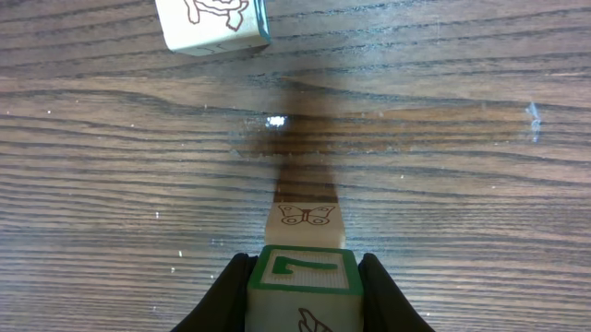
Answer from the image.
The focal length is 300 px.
> Which sits further from the lens, the butterfly drawing at <305, 219> or the brown drawing at <213, 23>?
the butterfly drawing
> What distance separates the surface at <262, 146> from the camera?
13.3 cm
> Which is more close to camera, the surface at <44, 204> or the surface at <540, 88>?
the surface at <540, 88>
